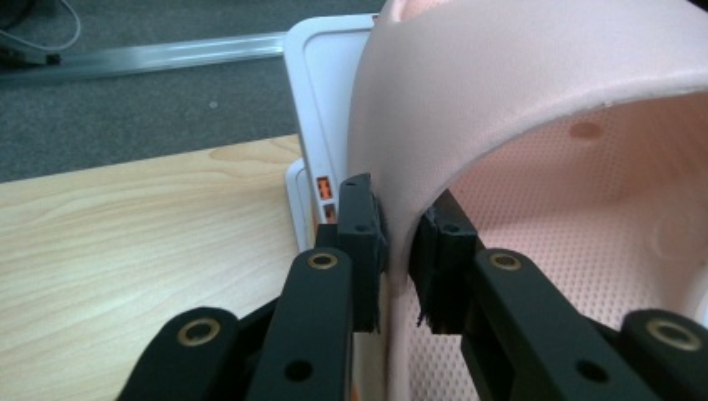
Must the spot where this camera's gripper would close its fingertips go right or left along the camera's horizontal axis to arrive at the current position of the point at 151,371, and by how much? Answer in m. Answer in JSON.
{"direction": "left", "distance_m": 0.039}

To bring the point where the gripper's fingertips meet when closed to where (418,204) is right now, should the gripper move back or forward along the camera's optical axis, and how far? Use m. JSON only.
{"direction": "back", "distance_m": 0.026}

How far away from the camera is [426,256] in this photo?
0.084 metres

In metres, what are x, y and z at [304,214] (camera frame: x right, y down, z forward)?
(-0.042, 0.012, 0.307)

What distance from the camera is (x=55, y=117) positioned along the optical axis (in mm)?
966

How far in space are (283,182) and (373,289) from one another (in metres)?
0.256

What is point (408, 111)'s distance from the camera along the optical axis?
94 millimetres

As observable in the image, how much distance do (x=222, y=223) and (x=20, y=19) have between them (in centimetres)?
124.1

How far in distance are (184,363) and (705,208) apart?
21.4 centimetres

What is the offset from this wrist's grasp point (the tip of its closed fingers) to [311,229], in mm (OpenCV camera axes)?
(-45, 22, 187)

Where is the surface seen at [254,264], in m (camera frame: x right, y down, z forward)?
(-0.082, 0.053, 0.300)

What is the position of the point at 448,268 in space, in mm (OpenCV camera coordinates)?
(21, 15, 80)

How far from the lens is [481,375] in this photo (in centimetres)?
7.0

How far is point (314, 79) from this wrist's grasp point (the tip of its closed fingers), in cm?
8.8

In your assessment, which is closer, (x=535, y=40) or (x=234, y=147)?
(x=535, y=40)

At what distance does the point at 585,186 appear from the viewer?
0.174 metres

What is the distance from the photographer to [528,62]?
7.8 centimetres

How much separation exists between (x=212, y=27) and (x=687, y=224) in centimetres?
127.5

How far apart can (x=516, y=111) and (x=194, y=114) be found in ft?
3.605

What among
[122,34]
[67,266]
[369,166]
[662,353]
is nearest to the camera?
[662,353]

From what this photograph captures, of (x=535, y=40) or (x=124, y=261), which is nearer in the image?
(x=535, y=40)

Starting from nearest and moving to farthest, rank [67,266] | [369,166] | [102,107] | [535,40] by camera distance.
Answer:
[535,40] < [369,166] < [67,266] < [102,107]

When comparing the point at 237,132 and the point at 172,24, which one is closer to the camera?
the point at 237,132

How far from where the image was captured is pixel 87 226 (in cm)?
28.8

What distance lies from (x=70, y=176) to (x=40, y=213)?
36mm

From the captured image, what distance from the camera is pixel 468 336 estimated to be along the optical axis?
7.7cm

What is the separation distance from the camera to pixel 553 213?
0.554ft
